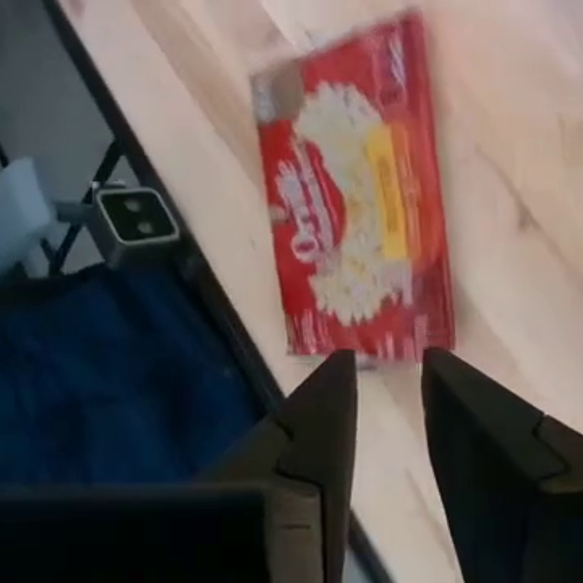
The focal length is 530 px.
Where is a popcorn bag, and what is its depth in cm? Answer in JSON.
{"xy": [342, 99], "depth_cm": 25.3}
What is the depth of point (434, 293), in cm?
23.9
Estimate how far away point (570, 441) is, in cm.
6.7
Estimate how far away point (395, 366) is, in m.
0.277
